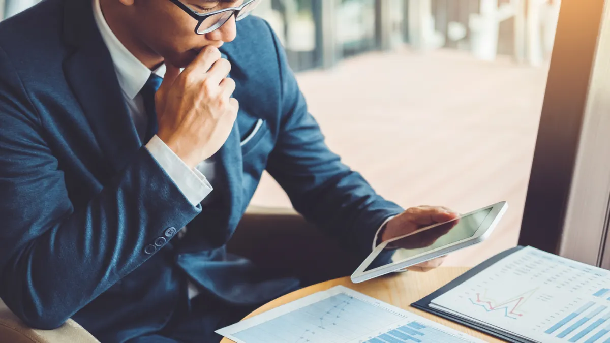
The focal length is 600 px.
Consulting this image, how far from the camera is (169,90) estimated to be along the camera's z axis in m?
1.12

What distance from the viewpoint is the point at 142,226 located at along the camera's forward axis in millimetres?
1036

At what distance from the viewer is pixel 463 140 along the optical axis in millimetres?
4922

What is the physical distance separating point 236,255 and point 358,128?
3.85 m

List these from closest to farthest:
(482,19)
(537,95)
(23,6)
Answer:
(23,6)
(537,95)
(482,19)

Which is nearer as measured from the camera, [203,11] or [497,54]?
[203,11]

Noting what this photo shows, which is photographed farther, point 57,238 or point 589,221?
point 589,221

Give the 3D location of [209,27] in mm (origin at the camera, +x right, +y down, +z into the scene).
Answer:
(-176, -265, 1111)

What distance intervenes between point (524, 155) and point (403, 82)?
2921 millimetres

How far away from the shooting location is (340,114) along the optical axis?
579cm

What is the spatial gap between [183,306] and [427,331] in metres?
0.56

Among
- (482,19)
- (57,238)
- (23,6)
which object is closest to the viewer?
(57,238)

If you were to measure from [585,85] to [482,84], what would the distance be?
6.14m

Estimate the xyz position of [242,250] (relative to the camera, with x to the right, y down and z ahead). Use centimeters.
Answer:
(-17, 21, 160)

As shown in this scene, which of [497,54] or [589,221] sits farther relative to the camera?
[497,54]

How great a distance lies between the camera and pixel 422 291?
1.18 m

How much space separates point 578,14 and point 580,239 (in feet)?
1.63

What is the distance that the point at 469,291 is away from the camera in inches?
45.1

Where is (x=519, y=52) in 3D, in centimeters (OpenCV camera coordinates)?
(308, -170, 865)

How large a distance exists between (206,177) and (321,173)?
1.02ft

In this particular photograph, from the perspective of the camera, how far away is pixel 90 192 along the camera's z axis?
1166mm

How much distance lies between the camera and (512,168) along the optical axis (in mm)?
4266

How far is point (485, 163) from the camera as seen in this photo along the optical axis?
4.37 meters
